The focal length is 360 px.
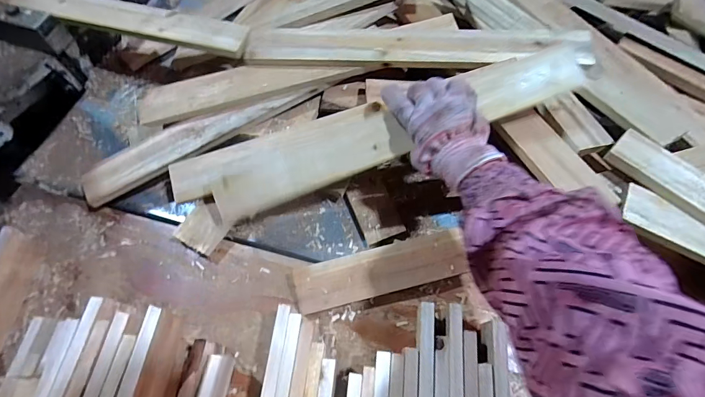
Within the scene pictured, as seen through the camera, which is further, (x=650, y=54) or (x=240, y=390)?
(x=650, y=54)

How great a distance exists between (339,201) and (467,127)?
0.236m

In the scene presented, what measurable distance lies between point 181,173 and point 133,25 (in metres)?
0.269

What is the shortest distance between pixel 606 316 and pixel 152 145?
58.7cm

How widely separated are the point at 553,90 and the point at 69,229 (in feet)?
2.323

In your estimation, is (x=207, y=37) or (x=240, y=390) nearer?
(x=240, y=390)

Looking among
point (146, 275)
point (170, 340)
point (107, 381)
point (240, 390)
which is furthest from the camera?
point (146, 275)

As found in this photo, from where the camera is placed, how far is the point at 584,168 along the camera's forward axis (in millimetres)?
460

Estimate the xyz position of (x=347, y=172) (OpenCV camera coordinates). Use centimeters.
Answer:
(-0.6, -3.4, 47.6)

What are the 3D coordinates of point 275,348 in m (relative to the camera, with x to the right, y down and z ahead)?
(-0.086, 0.169, 0.407)

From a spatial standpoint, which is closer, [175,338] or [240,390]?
[175,338]

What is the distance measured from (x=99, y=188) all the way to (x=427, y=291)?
0.493m

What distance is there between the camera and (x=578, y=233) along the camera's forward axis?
10.66 inches

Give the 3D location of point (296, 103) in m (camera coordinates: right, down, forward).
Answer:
(-0.087, -0.149, 0.568)

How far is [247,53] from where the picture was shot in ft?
1.829

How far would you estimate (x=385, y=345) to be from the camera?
459 millimetres

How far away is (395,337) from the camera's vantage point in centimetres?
46.3

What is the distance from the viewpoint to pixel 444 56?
1.744 ft

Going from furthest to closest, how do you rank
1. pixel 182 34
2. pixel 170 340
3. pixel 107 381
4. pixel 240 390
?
pixel 182 34 > pixel 240 390 > pixel 170 340 > pixel 107 381

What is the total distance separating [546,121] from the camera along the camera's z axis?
500mm

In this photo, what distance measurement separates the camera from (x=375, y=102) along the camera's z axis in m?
0.511

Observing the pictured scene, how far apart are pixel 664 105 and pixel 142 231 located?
2.525 ft

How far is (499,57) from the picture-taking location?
51.3 centimetres
